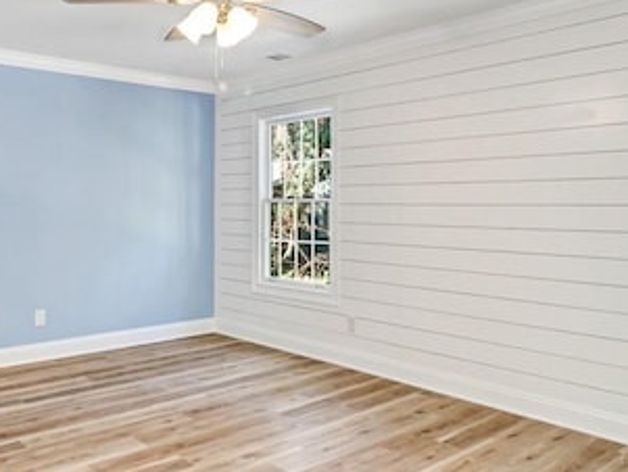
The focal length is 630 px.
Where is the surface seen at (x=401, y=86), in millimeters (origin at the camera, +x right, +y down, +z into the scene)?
(639, -1139, 4854)

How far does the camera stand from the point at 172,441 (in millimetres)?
3565

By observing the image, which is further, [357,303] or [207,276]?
[207,276]

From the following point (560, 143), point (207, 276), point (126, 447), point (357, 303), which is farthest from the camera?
point (207, 276)

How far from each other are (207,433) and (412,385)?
68.1 inches

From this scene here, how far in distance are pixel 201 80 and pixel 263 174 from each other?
115 cm

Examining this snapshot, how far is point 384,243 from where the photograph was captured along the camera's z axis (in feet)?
16.5

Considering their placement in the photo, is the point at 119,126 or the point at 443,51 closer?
the point at 443,51

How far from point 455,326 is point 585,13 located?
216cm

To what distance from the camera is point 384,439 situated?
3.76 metres

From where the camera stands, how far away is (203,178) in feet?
20.9

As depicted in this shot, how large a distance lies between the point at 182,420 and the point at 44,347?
196cm

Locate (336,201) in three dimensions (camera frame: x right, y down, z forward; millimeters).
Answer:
(165, -297, 5355)

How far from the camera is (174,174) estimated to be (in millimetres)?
6114

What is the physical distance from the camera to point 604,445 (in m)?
3.82

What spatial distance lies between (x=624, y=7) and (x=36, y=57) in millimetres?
4245

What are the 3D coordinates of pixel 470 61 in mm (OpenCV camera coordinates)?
(1047, -1203, 4440)

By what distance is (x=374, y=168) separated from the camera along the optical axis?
5.07 meters

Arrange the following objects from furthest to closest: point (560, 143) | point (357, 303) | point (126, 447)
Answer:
point (357, 303), point (560, 143), point (126, 447)

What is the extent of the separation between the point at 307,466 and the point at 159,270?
10.4 ft

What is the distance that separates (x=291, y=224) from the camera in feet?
19.4

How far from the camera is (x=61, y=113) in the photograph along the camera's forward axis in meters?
5.23
